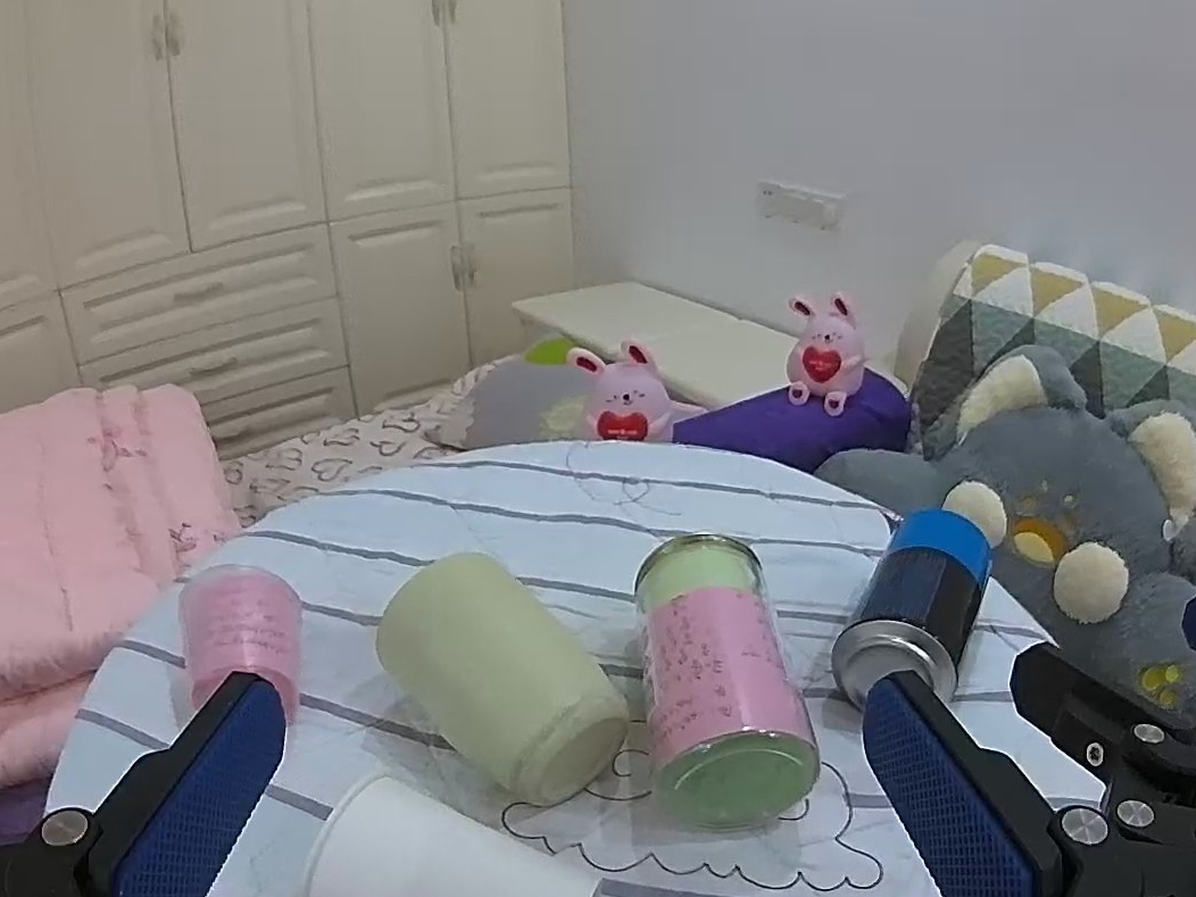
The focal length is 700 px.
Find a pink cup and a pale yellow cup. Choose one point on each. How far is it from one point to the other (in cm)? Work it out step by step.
Pink cup: at (242, 631), depth ≈ 30.8 cm
Pale yellow cup: at (499, 677), depth ≈ 27.4 cm
Difference across the image ≈ 13.0 cm
Depth difference = 30.8 − 27.4 = 3.4 cm
Total distance = √(difference across the image² + depth difference²) = √(13.0² + 3.4²) = 13.4 cm
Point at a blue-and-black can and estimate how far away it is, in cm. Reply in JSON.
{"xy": [920, 620], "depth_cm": 28.2}
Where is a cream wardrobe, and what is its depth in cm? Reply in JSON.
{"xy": [187, 68], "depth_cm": 141.0}
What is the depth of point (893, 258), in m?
1.222
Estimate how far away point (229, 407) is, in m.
1.858
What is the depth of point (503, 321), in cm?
222.6
